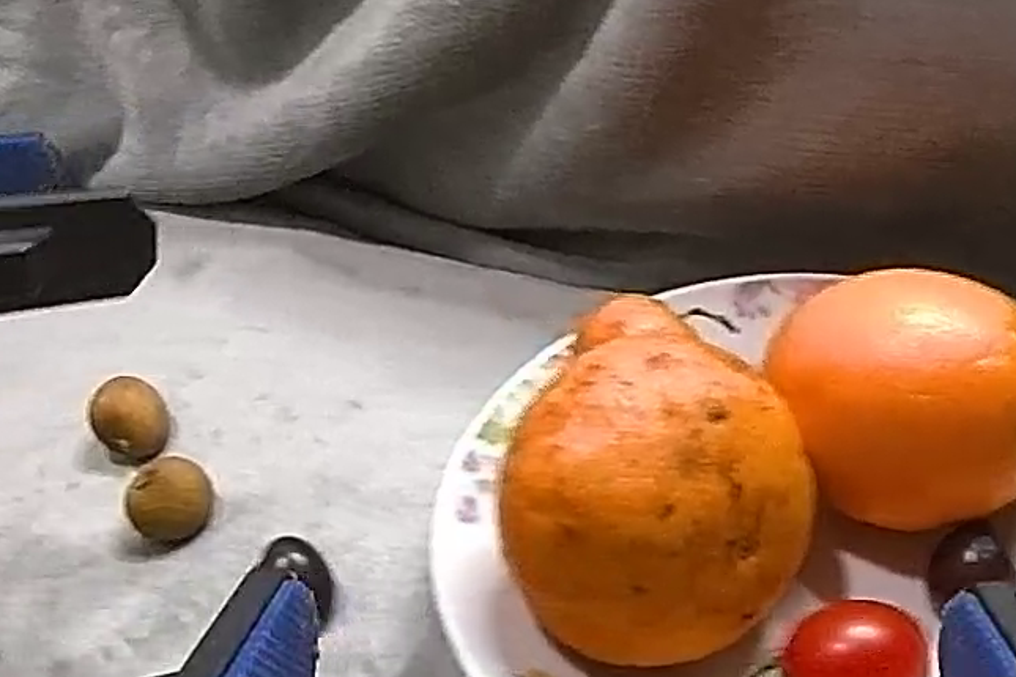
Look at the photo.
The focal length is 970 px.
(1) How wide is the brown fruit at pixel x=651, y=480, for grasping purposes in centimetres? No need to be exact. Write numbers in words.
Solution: seven centimetres
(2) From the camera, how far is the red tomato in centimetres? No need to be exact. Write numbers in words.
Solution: nineteen centimetres
